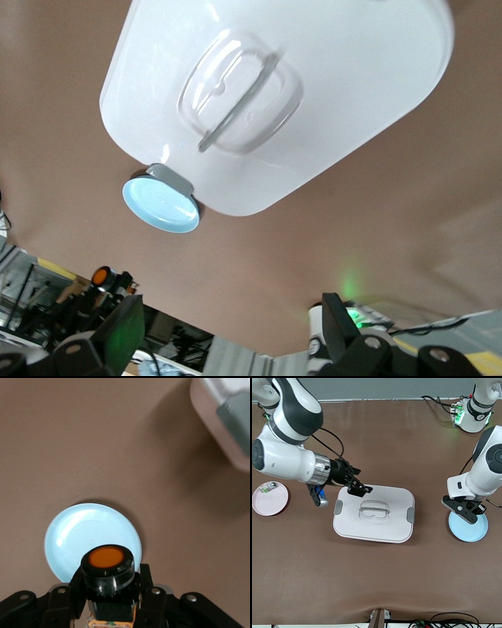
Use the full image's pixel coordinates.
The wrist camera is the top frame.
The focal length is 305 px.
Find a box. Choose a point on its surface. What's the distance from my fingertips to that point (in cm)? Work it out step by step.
Where the fingertips would meet: at (232, 299), depth: about 16.4 cm
Box: at (313, 87), depth: about 26.5 cm
Forward = object depth - fingertip depth = 26.5 - 16.4 = 10.1 cm
Right of the fingertips: about 6.4 cm
Down from the fingertips: about -14.9 cm
Distance = sqrt(forward^2 + right^2 + down^2) = sqrt(10.1^2 + 6.4^2 + (-14.9)^2) = 19.1 cm
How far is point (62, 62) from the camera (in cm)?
49.5
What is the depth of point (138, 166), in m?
0.639
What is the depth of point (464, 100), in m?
0.390
